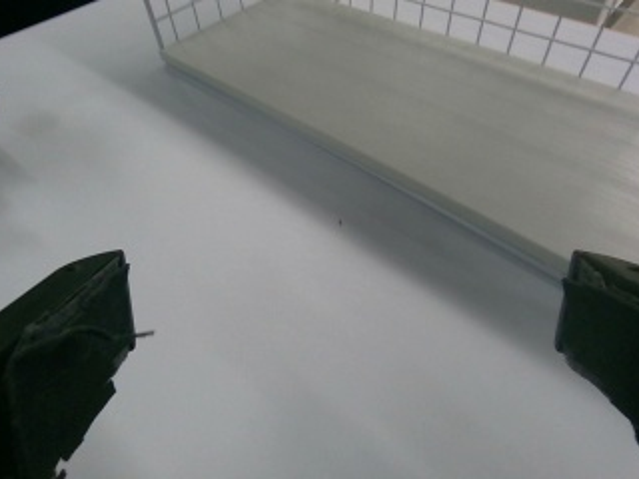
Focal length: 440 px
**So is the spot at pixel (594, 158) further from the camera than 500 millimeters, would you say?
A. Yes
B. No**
B

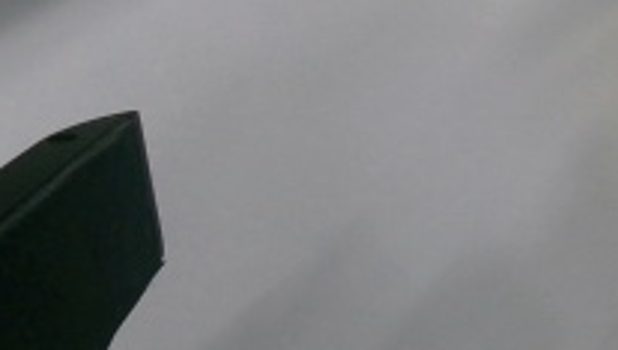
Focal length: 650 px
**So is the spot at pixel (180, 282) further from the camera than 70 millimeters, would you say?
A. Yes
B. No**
A

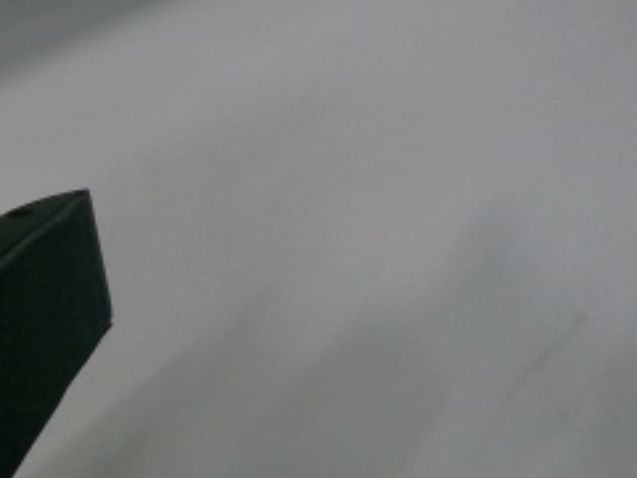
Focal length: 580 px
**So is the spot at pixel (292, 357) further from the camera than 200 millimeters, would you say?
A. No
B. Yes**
A

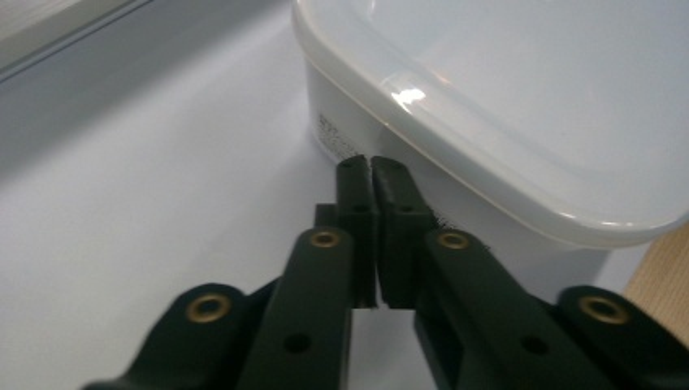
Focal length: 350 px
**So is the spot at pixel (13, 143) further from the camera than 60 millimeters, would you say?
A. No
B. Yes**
B

